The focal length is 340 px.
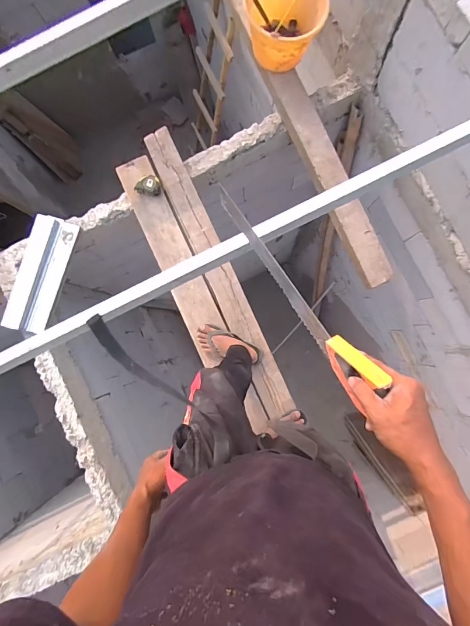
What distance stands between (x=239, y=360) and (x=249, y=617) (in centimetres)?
95.0

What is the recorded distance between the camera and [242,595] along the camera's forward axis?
197 mm

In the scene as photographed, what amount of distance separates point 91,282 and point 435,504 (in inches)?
64.03

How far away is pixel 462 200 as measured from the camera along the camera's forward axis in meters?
1.28

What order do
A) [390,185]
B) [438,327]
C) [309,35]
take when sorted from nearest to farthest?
[309,35]
[390,185]
[438,327]

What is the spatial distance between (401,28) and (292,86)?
1.421ft

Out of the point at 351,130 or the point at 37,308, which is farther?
the point at 351,130

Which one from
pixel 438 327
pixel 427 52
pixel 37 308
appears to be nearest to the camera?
pixel 427 52

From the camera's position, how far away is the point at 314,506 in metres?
0.34

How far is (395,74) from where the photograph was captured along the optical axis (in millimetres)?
1290

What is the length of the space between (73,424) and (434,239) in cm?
182.4

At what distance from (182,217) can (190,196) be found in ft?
0.37

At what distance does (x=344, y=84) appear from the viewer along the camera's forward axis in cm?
152.9

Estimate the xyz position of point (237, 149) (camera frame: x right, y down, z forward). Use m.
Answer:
(0.010, -0.750, 1.552)

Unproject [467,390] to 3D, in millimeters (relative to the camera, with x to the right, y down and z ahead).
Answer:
(1349, 453, 1960)

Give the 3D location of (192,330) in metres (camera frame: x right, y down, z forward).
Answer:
(-0.178, 0.071, 1.403)

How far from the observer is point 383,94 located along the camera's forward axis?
1.41 meters

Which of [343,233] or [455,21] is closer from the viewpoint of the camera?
[455,21]

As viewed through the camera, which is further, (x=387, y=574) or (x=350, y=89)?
(x=350, y=89)

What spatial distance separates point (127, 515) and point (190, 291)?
0.96 m

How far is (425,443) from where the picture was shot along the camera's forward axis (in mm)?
378

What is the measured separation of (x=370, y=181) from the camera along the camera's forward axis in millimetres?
903

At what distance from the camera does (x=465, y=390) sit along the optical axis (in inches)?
78.15
